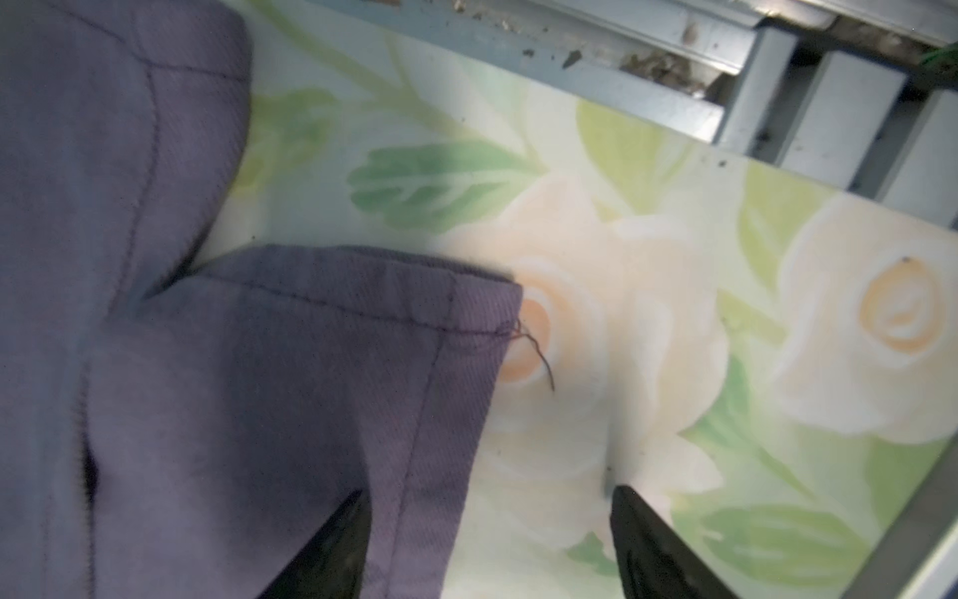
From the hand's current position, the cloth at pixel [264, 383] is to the left.
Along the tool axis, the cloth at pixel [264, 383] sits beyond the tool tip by 0.01 m.
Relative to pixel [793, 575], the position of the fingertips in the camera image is higher.
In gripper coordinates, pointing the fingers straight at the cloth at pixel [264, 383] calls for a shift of 0.06 m left and 0.03 m up.
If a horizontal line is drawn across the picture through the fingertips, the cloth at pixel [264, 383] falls above it.
